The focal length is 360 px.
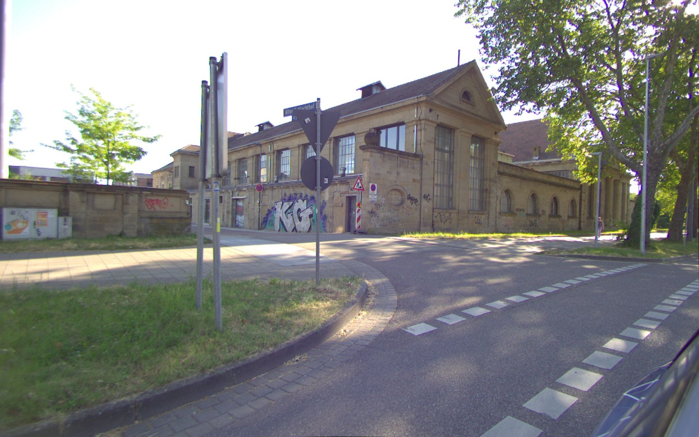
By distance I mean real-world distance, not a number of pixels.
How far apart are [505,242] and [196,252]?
13766 mm

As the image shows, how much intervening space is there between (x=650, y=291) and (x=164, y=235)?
514 inches

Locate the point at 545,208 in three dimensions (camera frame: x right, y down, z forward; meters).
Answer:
(18.69, -0.54, 33.73)

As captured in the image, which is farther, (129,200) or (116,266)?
(129,200)

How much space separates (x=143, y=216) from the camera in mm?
12083

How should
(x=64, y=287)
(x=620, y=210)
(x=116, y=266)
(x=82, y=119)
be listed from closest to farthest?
(x=64, y=287) → (x=116, y=266) → (x=82, y=119) → (x=620, y=210)

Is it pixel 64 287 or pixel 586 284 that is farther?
pixel 586 284

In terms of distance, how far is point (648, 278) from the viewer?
8949 millimetres

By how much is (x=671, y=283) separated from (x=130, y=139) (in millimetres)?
21042

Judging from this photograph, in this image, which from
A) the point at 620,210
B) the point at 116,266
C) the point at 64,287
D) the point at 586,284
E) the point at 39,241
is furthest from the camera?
the point at 620,210

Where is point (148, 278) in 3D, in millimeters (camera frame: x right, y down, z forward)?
(-3507, 1096, 6450)

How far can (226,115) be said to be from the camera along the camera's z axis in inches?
144

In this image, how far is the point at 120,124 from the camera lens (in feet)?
61.7

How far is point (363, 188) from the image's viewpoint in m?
18.9

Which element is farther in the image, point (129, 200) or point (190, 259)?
point (129, 200)

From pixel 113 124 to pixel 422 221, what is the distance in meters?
16.6

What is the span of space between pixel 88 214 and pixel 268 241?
18.0ft

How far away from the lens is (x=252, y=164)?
1518 inches

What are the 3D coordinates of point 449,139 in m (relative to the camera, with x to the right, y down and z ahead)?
(6.89, -4.74, 23.80)

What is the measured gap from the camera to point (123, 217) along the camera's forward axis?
1165 cm

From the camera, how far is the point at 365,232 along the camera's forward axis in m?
18.6

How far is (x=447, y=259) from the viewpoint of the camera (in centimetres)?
1048

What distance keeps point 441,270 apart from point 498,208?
21242 mm
